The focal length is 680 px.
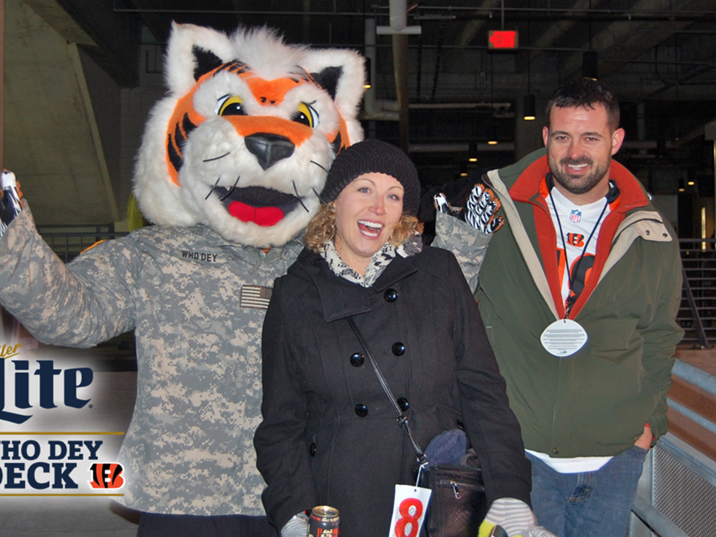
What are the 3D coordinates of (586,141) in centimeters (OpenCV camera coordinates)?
(69, -38, 208)

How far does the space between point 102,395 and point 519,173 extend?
454cm

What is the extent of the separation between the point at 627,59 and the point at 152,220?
12.5 m

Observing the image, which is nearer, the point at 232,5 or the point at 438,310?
the point at 438,310

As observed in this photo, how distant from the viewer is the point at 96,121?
11787 mm

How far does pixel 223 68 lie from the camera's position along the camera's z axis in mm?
2017

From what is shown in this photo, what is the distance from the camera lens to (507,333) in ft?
6.99

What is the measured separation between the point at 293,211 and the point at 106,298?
547mm

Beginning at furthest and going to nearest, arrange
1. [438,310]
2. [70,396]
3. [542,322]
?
[70,396] > [542,322] > [438,310]

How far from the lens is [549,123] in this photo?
7.09 ft

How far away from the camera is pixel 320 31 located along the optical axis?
12.2 meters

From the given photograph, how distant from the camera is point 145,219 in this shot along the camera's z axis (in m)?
2.17

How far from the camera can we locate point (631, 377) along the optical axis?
6.87 ft

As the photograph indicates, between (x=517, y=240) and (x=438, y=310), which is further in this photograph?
(x=517, y=240)

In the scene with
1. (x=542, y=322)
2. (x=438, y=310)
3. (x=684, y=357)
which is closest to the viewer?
(x=438, y=310)

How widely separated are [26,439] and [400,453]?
3299 mm

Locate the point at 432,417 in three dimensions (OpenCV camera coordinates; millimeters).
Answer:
(176, 353, 1627)

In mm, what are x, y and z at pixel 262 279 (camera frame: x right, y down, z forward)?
(-261, 31, 1869)

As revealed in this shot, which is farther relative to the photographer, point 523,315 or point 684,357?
point 684,357

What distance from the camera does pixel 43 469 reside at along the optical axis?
3.90 m

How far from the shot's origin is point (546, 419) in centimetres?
206

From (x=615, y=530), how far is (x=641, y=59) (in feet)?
49.1

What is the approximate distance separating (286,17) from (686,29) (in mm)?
6434
